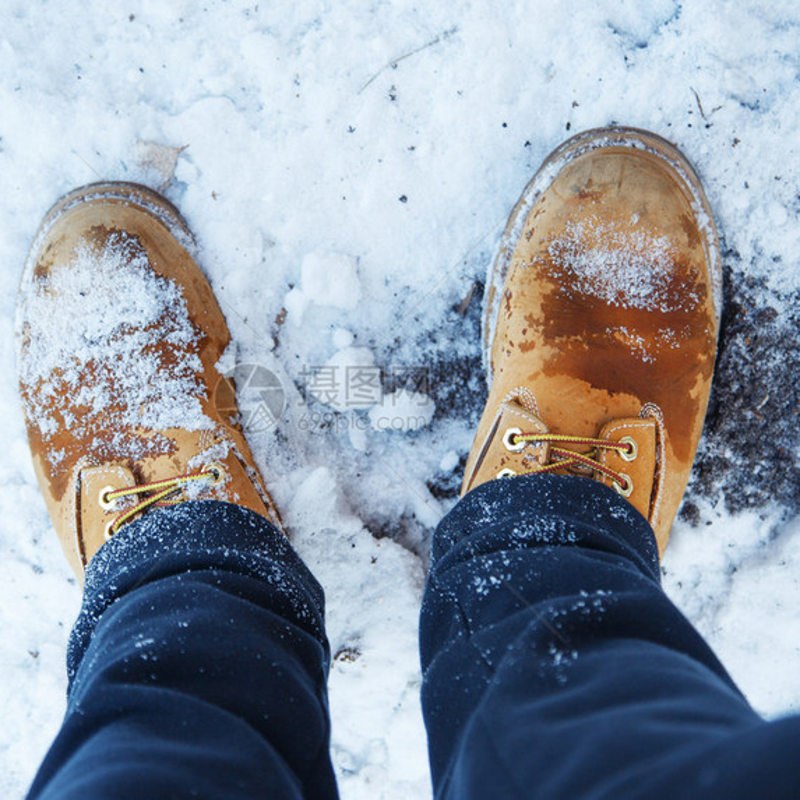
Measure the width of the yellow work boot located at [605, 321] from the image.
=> Measured across, the yellow work boot located at [605, 321] comes to 113 mm.
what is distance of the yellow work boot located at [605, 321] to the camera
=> The distance between the lens and the yellow work boot located at [605, 321] is 397 mm.
